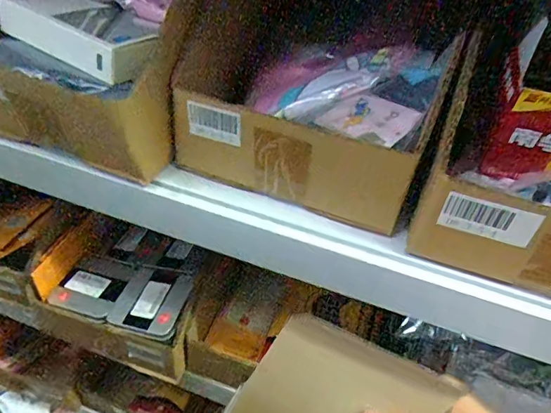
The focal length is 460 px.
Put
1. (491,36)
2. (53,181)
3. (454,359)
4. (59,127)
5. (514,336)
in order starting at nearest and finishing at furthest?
1. (491,36)
2. (514,336)
3. (59,127)
4. (53,181)
5. (454,359)

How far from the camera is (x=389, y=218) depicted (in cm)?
36.1

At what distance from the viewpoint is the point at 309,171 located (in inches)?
14.25

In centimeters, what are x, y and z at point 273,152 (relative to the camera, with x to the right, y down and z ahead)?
(-0.1, -4.3, 36.4)

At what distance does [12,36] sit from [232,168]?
23.6 cm

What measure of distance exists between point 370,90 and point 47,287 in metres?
0.448

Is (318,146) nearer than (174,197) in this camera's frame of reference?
Yes

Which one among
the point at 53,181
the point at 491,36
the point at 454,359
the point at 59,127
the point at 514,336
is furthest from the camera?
the point at 454,359

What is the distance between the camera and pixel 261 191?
396mm

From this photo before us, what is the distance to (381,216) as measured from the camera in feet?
1.187

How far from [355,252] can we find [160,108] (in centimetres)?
20.2

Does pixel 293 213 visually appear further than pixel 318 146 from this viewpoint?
Yes

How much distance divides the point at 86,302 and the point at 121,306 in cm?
4.9

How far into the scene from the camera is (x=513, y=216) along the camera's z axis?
0.303 meters

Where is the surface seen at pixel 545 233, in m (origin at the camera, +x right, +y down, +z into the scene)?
(0.179, 0.018, 0.302)

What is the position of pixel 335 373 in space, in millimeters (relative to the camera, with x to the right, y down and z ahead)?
(41, 115, 314)

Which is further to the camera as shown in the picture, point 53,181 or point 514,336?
point 53,181

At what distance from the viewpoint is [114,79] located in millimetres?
376

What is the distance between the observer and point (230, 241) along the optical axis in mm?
398

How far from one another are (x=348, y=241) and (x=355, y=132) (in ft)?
0.290

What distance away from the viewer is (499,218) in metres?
0.309

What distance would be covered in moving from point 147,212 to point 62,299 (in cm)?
23.7

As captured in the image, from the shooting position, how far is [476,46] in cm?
31.3
